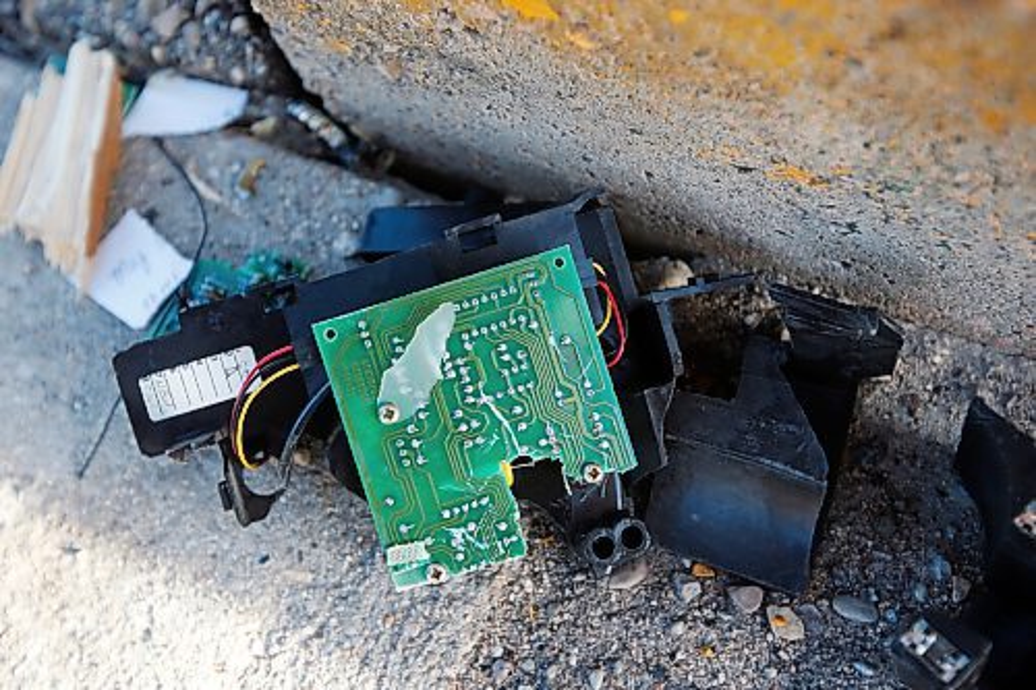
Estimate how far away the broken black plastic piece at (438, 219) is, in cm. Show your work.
Opposite edges: (354, 257), (547, 203)
Actual span ≈ 7.5 cm
Span in the image = sqrt((547 - 354)^2 + (257 - 203)^2) = 200 px
Focal length ≈ 1980 px
Depth = focal length * actual span / span in the image = 1980 * 7.5 / 200 = 74.2 cm
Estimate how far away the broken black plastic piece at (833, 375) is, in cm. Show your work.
Opposite edges: (767, 287), (841, 450)
Actual span ≈ 6.2 cm
Span in the image = sqrt((841 - 767)^2 + (450 - 287)^2) = 179 px
Depth = focal length * actual span / span in the image = 1980 * 6.2 / 179 = 68.6 cm
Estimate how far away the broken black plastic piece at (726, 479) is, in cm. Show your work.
Opposite edges: (772, 342), (720, 570)
Actual span ≈ 8.0 cm
Span in the image = sqrt((772 - 720)^2 + (570 - 342)^2) = 234 px
Depth = focal length * actual span / span in the image = 1980 * 8.0 / 234 = 67.7 cm
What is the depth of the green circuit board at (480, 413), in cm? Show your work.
Opposite edges: (434, 284), (521, 558)
Actual span ≈ 9.5 cm
Span in the image = sqrt((521 - 434)^2 + (558 - 284)^2) = 287 px
Depth = focal length * actual span / span in the image = 1980 * 9.5 / 287 = 65.5 cm
